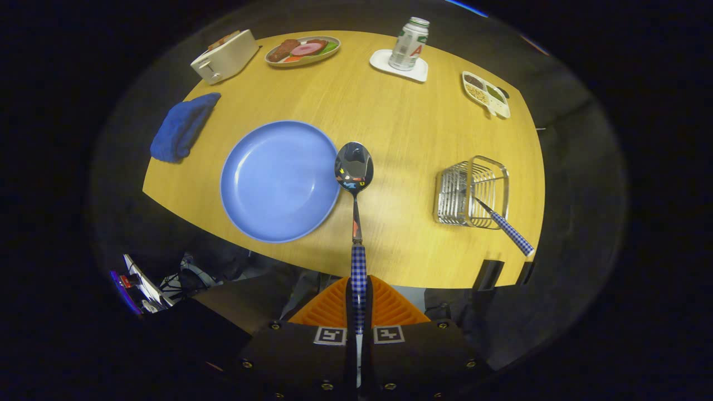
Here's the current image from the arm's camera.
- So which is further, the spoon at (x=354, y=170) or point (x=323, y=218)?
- Point (x=323, y=218).
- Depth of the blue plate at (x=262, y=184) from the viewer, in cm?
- 27 cm.
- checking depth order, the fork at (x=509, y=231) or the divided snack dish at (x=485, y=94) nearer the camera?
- The fork.
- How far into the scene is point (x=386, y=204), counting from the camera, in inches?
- 12 in.
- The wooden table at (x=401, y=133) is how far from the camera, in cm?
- 30 cm.
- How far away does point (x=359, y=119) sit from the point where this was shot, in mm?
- 294 mm.
